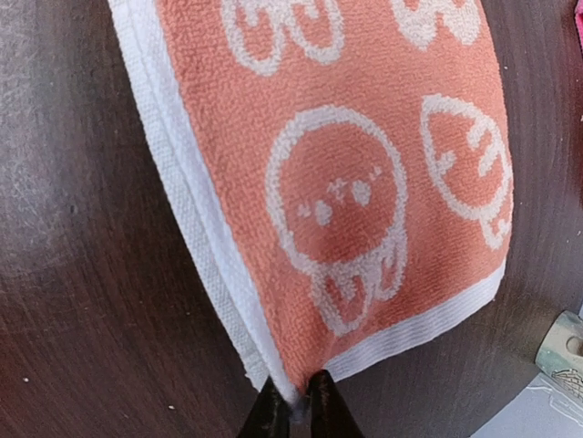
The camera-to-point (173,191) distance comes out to 7.9 cm.
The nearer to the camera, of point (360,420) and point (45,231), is point (45,231).
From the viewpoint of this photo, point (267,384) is 8.0 cm away.
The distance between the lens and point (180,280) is 9.0 cm.
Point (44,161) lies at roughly 6.6 cm from the camera.
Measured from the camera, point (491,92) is 9.6 cm away.
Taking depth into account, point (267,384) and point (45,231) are 8.0 cm apart.
